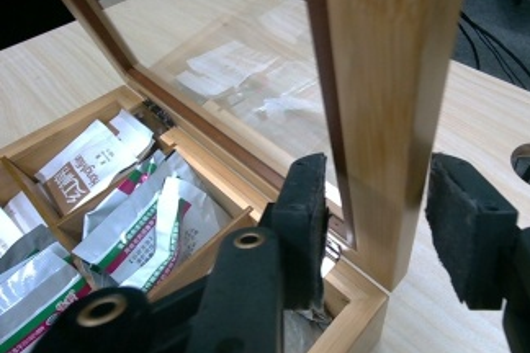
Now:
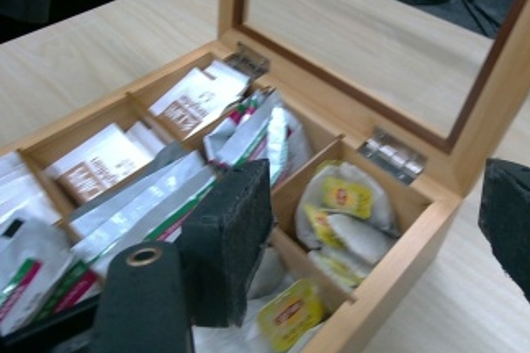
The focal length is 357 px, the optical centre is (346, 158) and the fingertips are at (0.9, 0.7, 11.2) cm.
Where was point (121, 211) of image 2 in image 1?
out of view
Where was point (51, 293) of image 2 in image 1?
out of view
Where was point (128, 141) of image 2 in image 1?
[6, 215]
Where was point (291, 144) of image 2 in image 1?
[190, 220]
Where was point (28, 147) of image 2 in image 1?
out of view
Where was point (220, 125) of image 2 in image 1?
[106, 198]
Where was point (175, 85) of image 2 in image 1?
[72, 142]
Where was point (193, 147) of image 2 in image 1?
[61, 234]
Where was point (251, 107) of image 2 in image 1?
[148, 172]
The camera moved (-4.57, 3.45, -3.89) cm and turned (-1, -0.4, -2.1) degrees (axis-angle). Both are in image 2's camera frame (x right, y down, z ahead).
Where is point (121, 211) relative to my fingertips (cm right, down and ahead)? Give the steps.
Same point in image 1: out of view, so can't triangulate
Depth by eye ≈ 17.5 cm
Right of the camera = (x − centre x) × depth ÷ focal length = (121 − 346) × 17.5 ÷ 357 = -11.0 cm
Down from the camera = (y − centre y) × depth ÷ focal length = (211 − 158) × 17.5 ÷ 357 = 2.6 cm
From the fingertips = (right, down, depth) − fingertips = (-11.0, 2.6, 17.5) − (0.9, 0.7, 11.2) = (-11.9, 1.9, 6.3) cm
Between the fingers? no
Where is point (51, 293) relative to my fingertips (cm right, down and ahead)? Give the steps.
Same point in image 1: out of view, so can't triangulate
Depth by eye ≈ 16.7 cm
Right of the camera = (x − centre x) × depth ÷ focal length = (51 − 346) × 16.7 ÷ 357 = -13.8 cm
Down from the camera = (y − centre y) × depth ÷ focal length = (293 − 158) × 16.7 ÷ 357 = 6.3 cm
From the fingertips = (right, down, depth) − fingertips = (-13.8, 6.3, 16.7) − (0.9, 0.7, 11.2) = (-14.7, 5.6, 5.5) cm
Between the fingers? no
